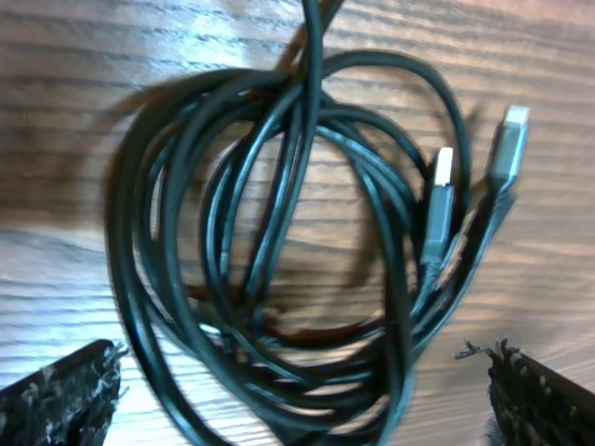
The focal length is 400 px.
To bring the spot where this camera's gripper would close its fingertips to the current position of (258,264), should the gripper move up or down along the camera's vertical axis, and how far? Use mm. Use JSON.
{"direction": "up", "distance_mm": 19}

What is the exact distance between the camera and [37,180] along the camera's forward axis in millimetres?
113

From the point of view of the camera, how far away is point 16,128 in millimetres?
108

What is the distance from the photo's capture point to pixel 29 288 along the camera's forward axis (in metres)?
0.12

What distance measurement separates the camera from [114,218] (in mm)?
119

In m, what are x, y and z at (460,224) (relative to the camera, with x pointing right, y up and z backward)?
(0.072, -0.001, -0.176)

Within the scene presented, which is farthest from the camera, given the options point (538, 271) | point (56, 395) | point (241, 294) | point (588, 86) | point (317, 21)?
point (538, 271)

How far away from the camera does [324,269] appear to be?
161mm

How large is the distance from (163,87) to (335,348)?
0.12 m

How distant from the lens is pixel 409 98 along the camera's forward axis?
153mm

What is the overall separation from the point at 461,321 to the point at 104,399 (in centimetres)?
17.3

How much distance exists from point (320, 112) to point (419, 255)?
0.229 feet

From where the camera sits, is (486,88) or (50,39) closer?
(50,39)

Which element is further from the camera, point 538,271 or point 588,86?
point 538,271

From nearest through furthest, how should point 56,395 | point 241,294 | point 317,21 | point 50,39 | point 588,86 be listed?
point 56,395 → point 50,39 → point 317,21 → point 241,294 → point 588,86

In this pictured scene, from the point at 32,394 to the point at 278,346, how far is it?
0.10 meters

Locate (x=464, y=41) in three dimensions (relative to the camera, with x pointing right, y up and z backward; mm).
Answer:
(65, 71, -155)

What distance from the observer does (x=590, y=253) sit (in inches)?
9.35

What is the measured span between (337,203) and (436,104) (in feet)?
0.19

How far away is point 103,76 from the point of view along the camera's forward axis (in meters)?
0.11

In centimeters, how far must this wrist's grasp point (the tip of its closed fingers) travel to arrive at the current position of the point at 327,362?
8.6

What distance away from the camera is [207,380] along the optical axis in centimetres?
15.5

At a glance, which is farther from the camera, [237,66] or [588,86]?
[588,86]

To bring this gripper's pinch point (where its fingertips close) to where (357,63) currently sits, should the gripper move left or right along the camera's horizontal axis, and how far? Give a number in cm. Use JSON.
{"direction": "right", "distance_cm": 1.9}

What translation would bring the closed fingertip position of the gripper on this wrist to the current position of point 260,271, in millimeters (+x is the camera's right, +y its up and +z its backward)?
(-16, 16, -52)

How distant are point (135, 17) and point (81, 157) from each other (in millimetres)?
42

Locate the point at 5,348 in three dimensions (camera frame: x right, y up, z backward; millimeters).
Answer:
(-88, -38, -123)
